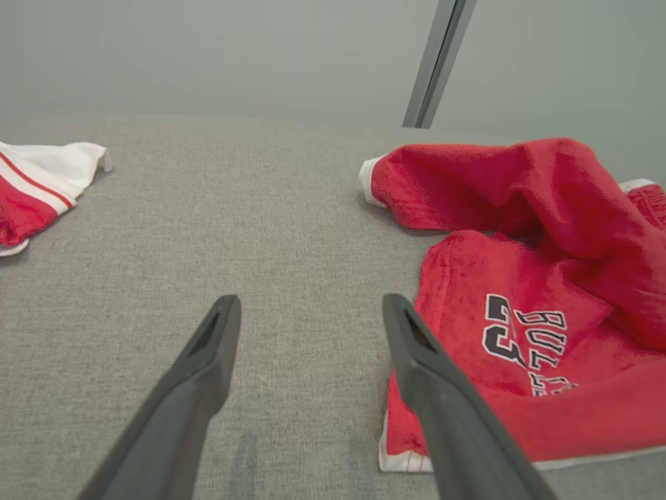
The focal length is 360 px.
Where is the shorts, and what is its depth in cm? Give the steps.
Pixel: (582, 315)
Opposite edges: (554, 139), (614, 454)
Span in pixels = sqrt((614 - 554)**2 + (454 - 139)**2) = 321 px
Actual span ~ 16.0 cm
Distance = focal length * actual span / span in pixels = 360 * 16.0 / 321 = 17.9 cm
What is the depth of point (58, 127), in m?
0.350
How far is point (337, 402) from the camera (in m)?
0.172
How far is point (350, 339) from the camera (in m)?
0.195
